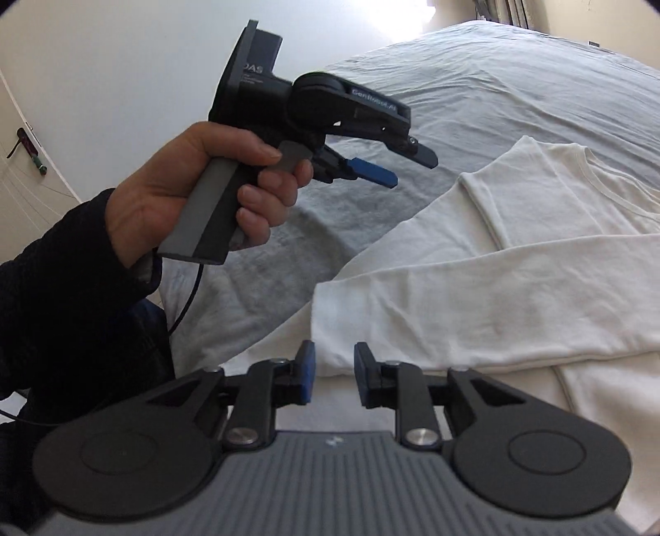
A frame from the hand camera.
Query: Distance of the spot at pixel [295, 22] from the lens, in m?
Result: 1.244m.
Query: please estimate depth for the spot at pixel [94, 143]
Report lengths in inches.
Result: Somewhere near 42.6in.
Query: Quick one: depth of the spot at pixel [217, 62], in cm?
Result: That's 120.8cm.
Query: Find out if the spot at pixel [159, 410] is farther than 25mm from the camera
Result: yes
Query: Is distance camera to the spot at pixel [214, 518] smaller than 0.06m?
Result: yes
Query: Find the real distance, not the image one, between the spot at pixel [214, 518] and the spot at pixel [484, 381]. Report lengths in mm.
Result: Best guess: 79mm.
